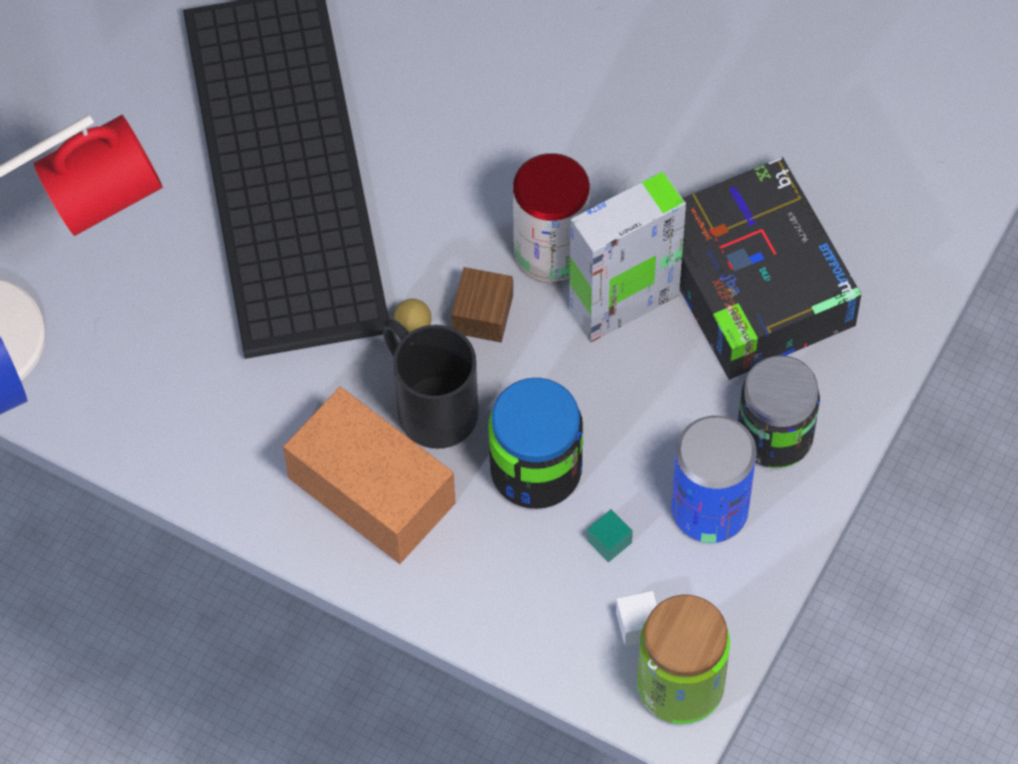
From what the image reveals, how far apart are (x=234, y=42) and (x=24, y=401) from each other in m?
0.486

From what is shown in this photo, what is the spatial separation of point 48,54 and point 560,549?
67.6 centimetres

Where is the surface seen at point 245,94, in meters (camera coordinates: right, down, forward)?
(-0.238, -0.259, 3.066)

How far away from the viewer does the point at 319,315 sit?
2965mm

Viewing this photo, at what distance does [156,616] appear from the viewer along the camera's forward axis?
12.138 ft

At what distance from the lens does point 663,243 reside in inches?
113.34

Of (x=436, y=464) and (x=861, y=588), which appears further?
(x=861, y=588)

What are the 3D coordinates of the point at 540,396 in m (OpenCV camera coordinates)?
(0.026, 0.012, 2.828)

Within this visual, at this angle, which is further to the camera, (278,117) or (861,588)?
(861,588)

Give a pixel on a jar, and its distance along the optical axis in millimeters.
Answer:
(780, 410), 2833 millimeters

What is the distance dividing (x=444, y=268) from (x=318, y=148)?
0.160 metres

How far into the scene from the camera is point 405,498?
283.4 centimetres

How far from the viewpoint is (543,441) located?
9.220 feet

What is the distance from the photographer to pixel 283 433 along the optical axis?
293.5 centimetres

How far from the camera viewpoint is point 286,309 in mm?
2968

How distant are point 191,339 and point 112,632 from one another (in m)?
0.795

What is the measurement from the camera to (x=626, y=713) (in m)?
2.820

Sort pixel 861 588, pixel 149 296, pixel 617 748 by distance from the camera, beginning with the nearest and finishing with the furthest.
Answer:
pixel 617 748 < pixel 149 296 < pixel 861 588
